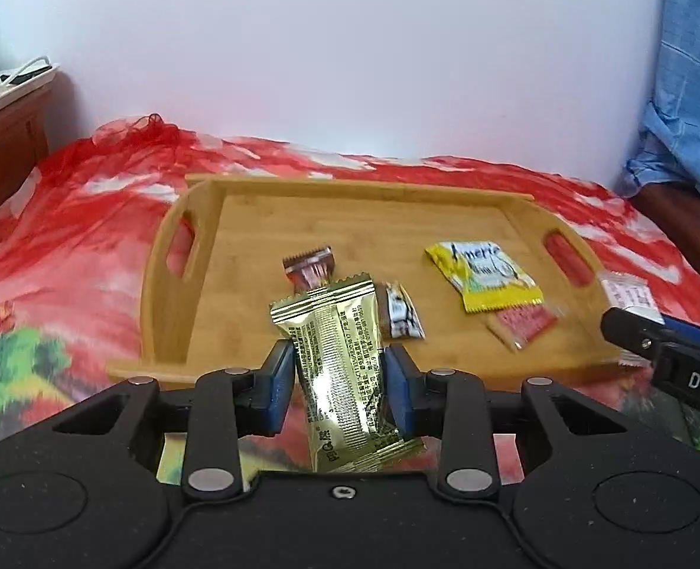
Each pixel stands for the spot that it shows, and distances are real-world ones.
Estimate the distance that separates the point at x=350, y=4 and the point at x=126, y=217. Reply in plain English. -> Around 396 mm.
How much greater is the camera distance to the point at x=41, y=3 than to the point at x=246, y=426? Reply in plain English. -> Just about 334 mm.
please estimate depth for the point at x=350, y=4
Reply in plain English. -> Maybe 504 mm.
